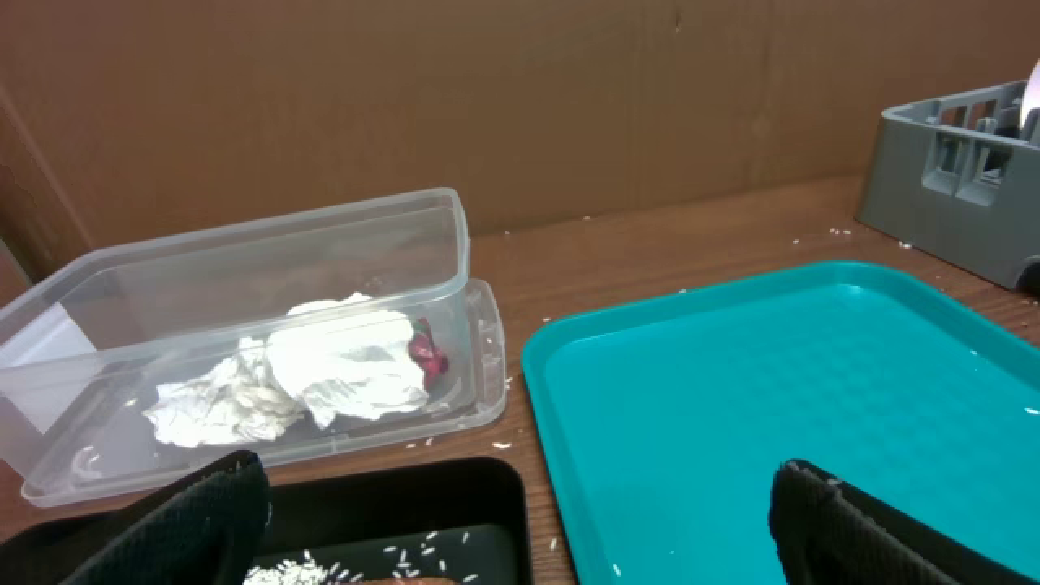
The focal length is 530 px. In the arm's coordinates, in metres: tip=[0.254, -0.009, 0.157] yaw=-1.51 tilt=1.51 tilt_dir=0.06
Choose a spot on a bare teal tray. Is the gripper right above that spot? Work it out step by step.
Bare teal tray: at (780, 374)
Spot straight below the gripper: below the image
Gap right in the image ≈ 0.154 m
Gap up in the image ≈ 0.209 m
Image right, in the arm's axes = (cos(yaw), sin(yaw)) = (cos(-1.51), sin(-1.51)) = (0.061, -0.998)
Image up, in the arm's axes = (-sin(yaw), cos(yaw)) = (0.998, 0.061)
Move = gap right · image right + gap up · image up = 0.154 · (0.061, -0.998) + 0.209 · (0.998, 0.061) = (0.218, -0.141) m
Target = tip + move = (0.254, -0.009) + (0.218, -0.141) = (0.472, -0.150) m
Length of the move = √(0.218² + (-0.141)²) = 0.260 m
Lined up (within 0.02 m)? 0.260 ≥ 0.02, so no
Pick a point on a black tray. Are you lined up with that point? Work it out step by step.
Black tray: at (472, 486)
Spot straight below the gripper: below the image
Gap right in the image ≈ -0.042 m
Gap up in the image ≈ 0.119 m
Image right, in the arm's axes = (cos(yaw), sin(yaw)) = (cos(-1.51), sin(-1.51)) = (0.061, -0.998)
Image up, in the arm's axes = (-sin(yaw), cos(yaw)) = (0.998, 0.061)
Move = gap right · image right + gap up · image up = -0.042 · (0.061, -0.998) + 0.119 · (0.998, 0.061) = (0.116, 0.049) m
Target = tip + move = (0.254, -0.009) + (0.116, 0.049) = (0.370, 0.040) m
Length of the move = √(0.116² + 0.049²) = 0.126 m
Lined up (within 0.02 m)? 0.126 ≥ 0.02, so no
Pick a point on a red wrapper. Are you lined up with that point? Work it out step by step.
Red wrapper: at (426, 353)
Spot straight below the gripper: below the image
Gap right in the image ≈ -0.075 m
Gap up in the image ≈ 0.208 m
Image right, in the arm's axes = (cos(yaw), sin(yaw)) = (cos(-1.51), sin(-1.51)) = (0.061, -0.998)
Image up, in the arm's axes = (-sin(yaw), cos(yaw)) = (0.998, 0.061)
Move = gap right · image right + gap up · image up = -0.075 · (0.061, -0.998) + 0.208 · (0.998, 0.061) = (0.203, 0.088) m
Target = tip + move = (0.254, -0.009) + (0.203, 0.088) = (0.457, 0.079) m
Length of the move = √(0.203² + 0.088²) = 0.221 m
Lined up (within 0.02 m)? 0.221 ≥ 0.02, so no
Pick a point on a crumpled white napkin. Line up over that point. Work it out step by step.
Crumpled white napkin: at (309, 382)
Spot straight below the gripper: below the image
Gap right in the image ≈ -0.151 m
Gap up in the image ≈ 0.199 m
Image right, in the arm's axes = (cos(yaw), sin(yaw)) = (cos(-1.51), sin(-1.51)) = (0.061, -0.998)
Image up, in the arm's axes = (-sin(yaw), cos(yaw)) = (0.998, 0.061)
Move = gap right · image right + gap up · image up = -0.151 · (0.061, -0.998) + 0.199 · (0.998, 0.061) = (0.189, 0.163) m
Target = tip + move = (0.254, -0.009) + (0.189, 0.163) = (0.443, 0.154) m
Length of the move = √(0.189² + 0.163²) = 0.250 m
Already lined up (within 0.02 m)? 0.250 ≥ 0.02, so no
